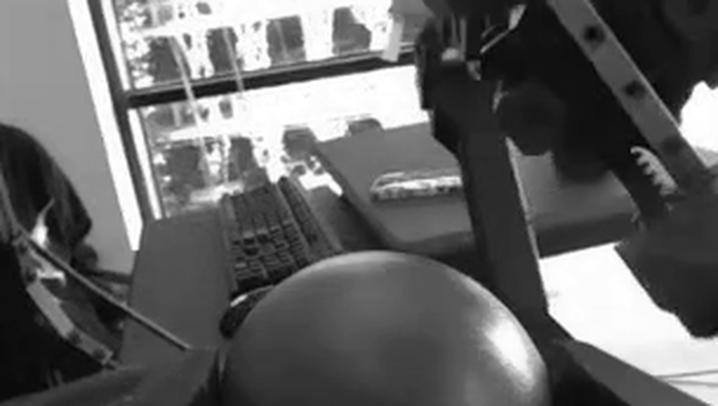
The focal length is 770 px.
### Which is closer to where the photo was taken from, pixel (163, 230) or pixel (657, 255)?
Pixel (657, 255)

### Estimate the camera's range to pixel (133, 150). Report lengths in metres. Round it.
About 3.6 m

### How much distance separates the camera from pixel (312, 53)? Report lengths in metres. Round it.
About 3.5 m

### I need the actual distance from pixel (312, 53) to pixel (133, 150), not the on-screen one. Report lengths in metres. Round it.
About 1.0 m

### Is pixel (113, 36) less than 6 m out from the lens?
Yes

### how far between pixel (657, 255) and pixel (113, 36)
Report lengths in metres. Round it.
About 3.6 m

